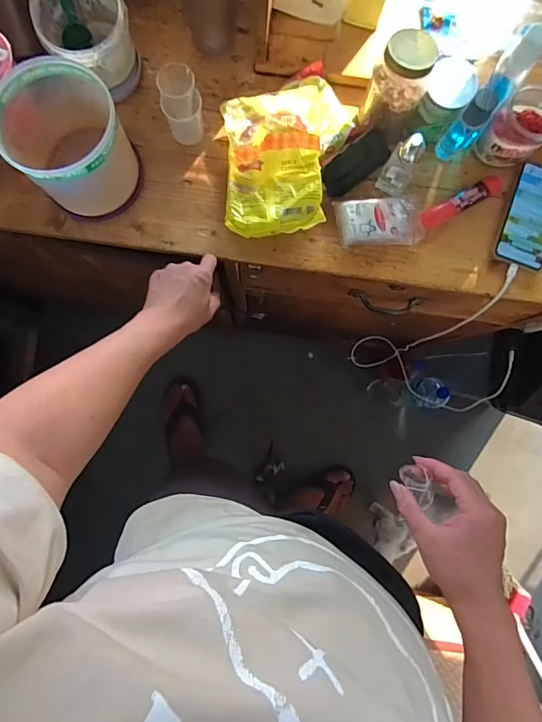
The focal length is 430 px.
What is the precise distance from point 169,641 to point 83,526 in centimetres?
109.3

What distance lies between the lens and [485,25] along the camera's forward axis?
2.051ft

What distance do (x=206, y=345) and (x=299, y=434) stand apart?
1.415ft

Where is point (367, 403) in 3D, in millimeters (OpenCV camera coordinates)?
(311, 135, 1388)

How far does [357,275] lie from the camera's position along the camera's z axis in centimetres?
62.1

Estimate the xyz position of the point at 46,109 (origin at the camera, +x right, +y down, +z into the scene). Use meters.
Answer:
(-0.300, -0.337, 0.554)

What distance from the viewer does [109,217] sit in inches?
24.08

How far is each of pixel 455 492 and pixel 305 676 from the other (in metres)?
0.27

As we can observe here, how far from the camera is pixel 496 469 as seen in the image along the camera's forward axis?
1.46 meters

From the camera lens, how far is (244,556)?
1.135 feet

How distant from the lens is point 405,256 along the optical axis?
24.51 inches

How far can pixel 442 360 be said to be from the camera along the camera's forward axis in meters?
1.21

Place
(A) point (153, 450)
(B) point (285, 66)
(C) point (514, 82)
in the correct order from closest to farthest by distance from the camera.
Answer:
1. (C) point (514, 82)
2. (B) point (285, 66)
3. (A) point (153, 450)

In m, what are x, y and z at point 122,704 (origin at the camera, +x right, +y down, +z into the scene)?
(-0.060, 0.137, 0.176)

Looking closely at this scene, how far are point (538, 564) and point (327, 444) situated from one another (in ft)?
2.60

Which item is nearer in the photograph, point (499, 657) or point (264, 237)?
point (499, 657)

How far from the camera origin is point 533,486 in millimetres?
1451

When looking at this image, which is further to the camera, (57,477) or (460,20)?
(460,20)

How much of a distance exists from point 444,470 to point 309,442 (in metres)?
1.00

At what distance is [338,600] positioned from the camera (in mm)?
328

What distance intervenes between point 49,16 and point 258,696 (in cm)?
77.5

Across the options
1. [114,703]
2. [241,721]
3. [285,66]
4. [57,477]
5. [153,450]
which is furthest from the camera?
[153,450]

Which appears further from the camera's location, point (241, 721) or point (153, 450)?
point (153, 450)
